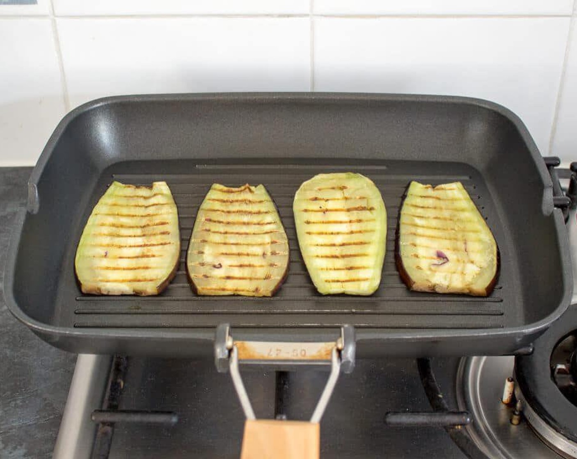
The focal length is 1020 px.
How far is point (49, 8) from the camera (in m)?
0.76
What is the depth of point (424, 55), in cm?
77.2
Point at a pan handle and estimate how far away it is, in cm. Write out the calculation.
Pixel: (284, 351)
Opposite edges: (214, 351), (354, 352)
Apparent span = sqrt((354 - 214)^2 + (352 - 351)^2) = 140 px
Actual span: about 8.0 cm
Depth = focal length * actual span / apparent span = 1020 * 8.0 / 140 = 58.3 cm
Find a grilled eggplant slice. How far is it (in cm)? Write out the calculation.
Pixel: (342, 232)
Opposite edges: (332, 174), (352, 294)
Apparent span = sqrt((352 - 332)^2 + (294 - 174)^2) = 122 px
Actual span: about 8.6 cm
Depth = focal length * actual span / apparent span = 1020 * 8.6 / 122 = 71.9 cm
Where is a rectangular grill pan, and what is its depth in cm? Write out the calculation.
Pixel: (283, 166)
Opposite edges: (17, 222), (562, 222)
Apparent span = 562 - 17 = 545 px
Actual span: about 39.2 cm
Depth = focal length * actual span / apparent span = 1020 * 39.2 / 545 = 73.4 cm
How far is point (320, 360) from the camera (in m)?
0.58
